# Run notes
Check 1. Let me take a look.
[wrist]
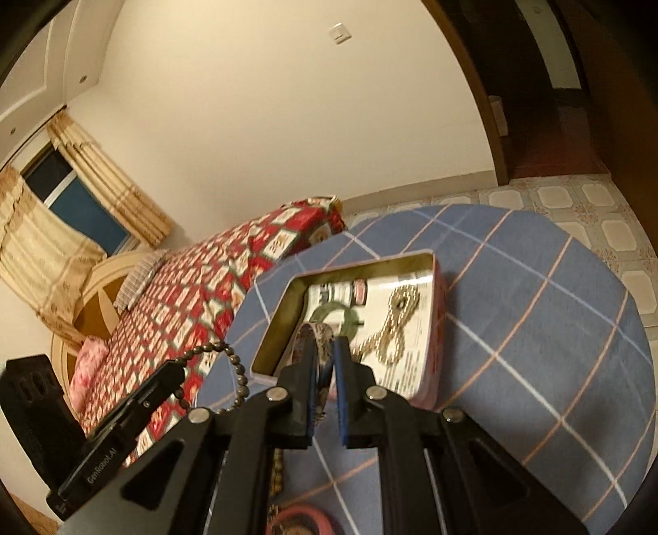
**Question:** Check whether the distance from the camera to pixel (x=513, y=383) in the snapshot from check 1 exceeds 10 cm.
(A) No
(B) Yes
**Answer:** B

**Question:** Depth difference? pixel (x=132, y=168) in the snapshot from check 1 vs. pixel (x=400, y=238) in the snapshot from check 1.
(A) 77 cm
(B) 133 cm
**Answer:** B

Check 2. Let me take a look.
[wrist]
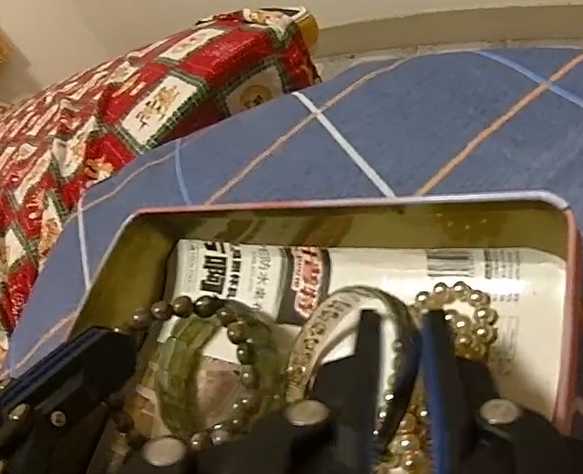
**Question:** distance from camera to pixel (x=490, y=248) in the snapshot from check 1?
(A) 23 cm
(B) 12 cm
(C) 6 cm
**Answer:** A

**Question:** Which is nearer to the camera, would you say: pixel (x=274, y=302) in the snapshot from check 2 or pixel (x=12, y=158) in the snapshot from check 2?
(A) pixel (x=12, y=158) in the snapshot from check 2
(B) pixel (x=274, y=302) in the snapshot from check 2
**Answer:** B

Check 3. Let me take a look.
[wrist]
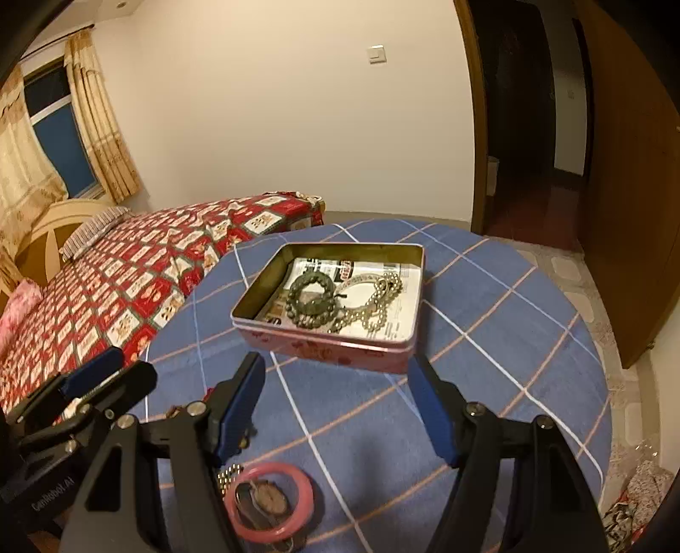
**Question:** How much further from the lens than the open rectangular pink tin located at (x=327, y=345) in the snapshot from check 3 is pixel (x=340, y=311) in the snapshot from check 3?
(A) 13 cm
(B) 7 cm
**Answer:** B

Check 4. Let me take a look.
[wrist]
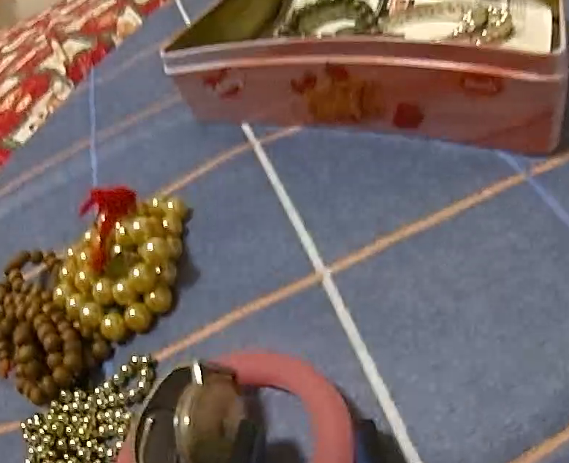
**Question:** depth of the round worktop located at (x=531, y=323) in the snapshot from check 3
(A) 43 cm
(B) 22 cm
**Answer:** B

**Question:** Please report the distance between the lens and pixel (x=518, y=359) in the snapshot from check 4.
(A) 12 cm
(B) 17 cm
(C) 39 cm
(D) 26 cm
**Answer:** A

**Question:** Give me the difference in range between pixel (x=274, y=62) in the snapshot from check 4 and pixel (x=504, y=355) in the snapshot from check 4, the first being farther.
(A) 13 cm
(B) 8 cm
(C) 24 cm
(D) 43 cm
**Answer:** B

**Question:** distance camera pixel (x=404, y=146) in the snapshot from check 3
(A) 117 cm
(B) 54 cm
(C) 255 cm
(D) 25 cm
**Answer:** A

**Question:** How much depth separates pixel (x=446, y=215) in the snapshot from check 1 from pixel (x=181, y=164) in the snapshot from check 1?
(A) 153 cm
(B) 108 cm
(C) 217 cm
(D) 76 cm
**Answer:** A

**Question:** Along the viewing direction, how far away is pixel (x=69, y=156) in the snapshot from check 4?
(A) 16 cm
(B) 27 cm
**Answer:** B

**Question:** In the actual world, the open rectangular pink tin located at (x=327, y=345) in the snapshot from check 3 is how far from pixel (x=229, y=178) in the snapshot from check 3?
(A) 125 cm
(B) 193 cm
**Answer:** B

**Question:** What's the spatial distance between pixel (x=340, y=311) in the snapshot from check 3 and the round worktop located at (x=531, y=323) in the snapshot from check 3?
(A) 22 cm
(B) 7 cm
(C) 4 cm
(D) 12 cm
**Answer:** A

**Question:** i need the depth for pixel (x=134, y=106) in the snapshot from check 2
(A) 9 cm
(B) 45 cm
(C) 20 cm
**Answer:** B

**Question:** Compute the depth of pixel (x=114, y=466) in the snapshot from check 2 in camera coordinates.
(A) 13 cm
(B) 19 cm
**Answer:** B

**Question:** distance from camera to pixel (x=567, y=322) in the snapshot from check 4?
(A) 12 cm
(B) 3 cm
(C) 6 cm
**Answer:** A

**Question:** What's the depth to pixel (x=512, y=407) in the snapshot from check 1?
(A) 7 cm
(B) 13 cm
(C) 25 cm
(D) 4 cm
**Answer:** B

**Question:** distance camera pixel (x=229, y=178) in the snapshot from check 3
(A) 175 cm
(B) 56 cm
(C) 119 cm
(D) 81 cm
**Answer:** A

